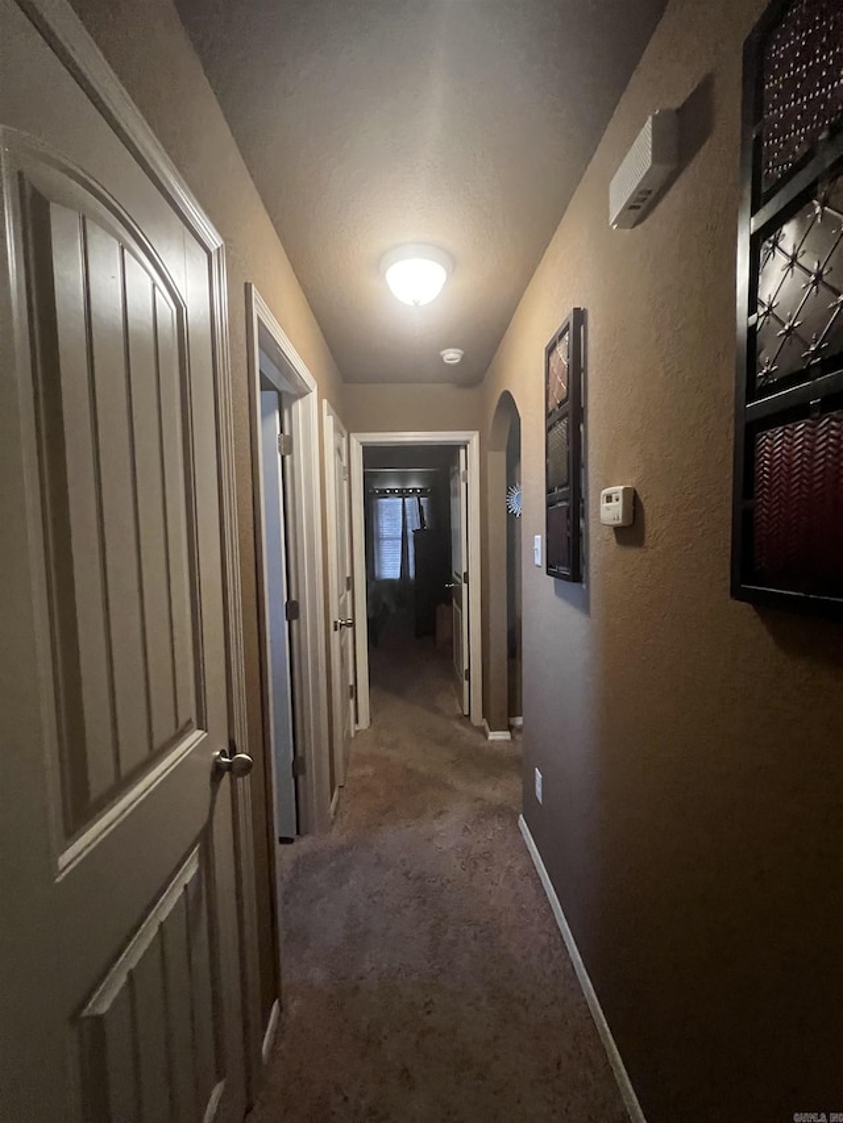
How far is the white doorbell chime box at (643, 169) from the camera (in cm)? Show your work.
Edge pixels: (677, 113), (610, 227)
True size ~ 26.4 cm
Size in pixels = sqrt((677 - 610)**2 + (227 - 113)**2) = 132 px
Focal length ~ 450 px
Depth = focal length * true size / size in pixels = 450 * 26.4 / 132 = 90.0 cm
